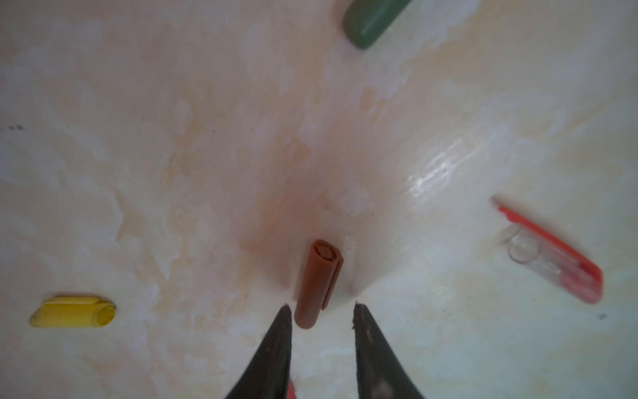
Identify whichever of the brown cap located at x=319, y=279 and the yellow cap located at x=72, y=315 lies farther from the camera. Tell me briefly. I'd go with the yellow cap.
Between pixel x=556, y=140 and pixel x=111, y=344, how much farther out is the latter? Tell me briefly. 7.6 cm farther.
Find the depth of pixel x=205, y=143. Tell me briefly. Pixel x=205, y=143 sits about 8.0 cm away.
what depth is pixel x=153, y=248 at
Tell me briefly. I'd say 10.5 cm.
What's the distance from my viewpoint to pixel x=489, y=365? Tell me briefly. Roughly 11.5 cm.
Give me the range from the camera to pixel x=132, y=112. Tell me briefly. It's 7.9 cm away.
